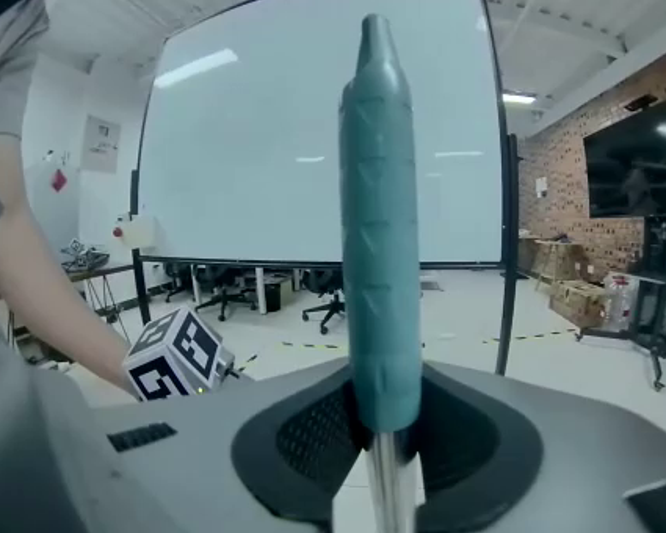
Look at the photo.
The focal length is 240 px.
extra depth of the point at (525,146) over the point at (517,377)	5.8 feet.
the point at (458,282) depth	10.4 feet.
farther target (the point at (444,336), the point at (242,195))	The point at (444,336).
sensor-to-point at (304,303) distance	9.2 feet.
